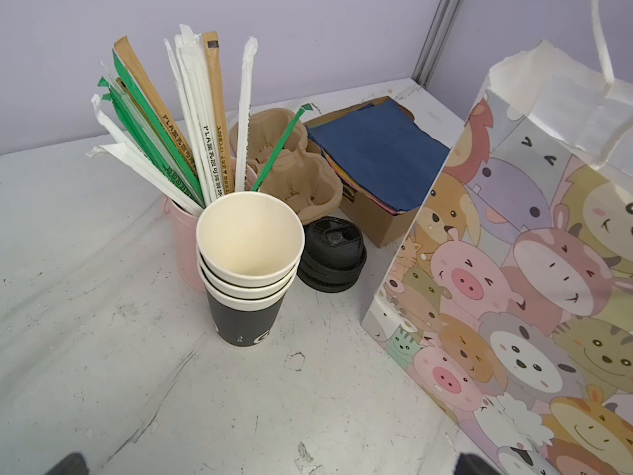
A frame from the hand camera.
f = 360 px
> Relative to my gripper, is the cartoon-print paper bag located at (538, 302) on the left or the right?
right
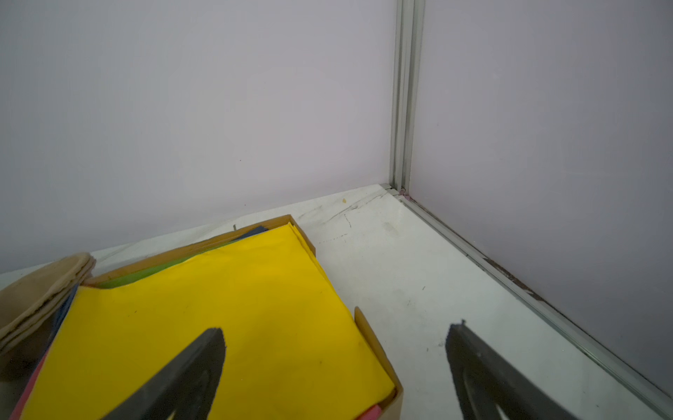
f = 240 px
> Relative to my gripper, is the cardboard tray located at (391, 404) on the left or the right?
right
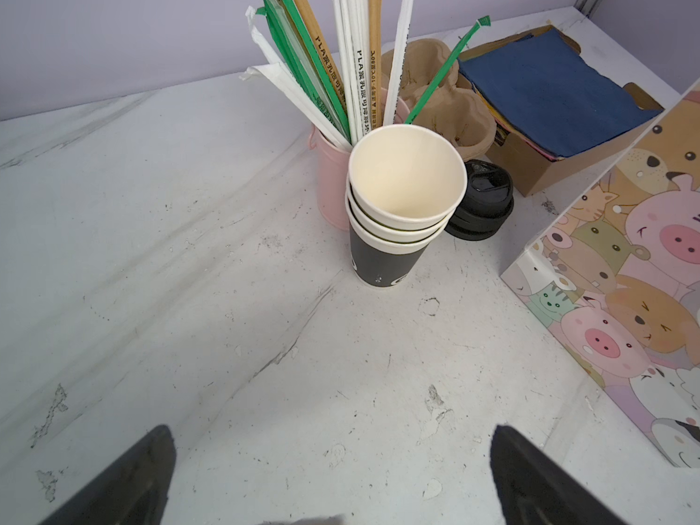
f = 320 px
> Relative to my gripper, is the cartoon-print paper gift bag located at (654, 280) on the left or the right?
right
